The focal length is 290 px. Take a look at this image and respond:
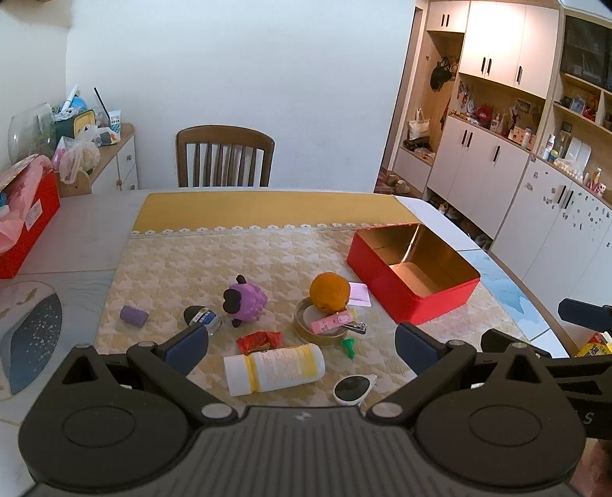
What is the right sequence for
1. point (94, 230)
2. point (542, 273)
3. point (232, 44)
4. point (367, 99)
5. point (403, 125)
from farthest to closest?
1. point (403, 125)
2. point (542, 273)
3. point (367, 99)
4. point (232, 44)
5. point (94, 230)

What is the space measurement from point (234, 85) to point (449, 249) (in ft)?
3.582

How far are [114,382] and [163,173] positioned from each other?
4.502 feet

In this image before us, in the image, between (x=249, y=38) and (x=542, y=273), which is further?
(x=542, y=273)

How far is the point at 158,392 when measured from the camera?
0.224ft

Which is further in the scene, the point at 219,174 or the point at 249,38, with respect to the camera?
the point at 219,174

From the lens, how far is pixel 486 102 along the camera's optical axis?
2.167 m

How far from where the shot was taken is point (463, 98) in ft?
7.452

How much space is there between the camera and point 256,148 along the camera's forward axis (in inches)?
46.27

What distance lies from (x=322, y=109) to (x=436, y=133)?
2.199 meters

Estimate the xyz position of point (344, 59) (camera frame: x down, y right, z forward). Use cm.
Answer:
(-89.9, 18.5, 115.7)

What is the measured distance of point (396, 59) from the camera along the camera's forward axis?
1.214 meters

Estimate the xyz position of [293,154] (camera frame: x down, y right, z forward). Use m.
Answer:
(-0.466, -0.060, 1.387)

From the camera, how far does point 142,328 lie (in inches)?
13.04

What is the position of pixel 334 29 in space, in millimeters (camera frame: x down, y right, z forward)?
(-1009, 135, 1049)

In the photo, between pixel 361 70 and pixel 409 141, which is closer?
pixel 361 70

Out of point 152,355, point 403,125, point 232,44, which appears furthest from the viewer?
point 403,125

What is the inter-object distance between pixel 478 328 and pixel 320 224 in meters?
0.381

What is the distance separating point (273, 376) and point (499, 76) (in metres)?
2.673

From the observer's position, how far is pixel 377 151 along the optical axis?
1.520 metres

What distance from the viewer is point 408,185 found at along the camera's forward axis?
3.059 metres

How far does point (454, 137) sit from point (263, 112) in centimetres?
197.2

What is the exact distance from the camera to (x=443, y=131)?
2.462 metres
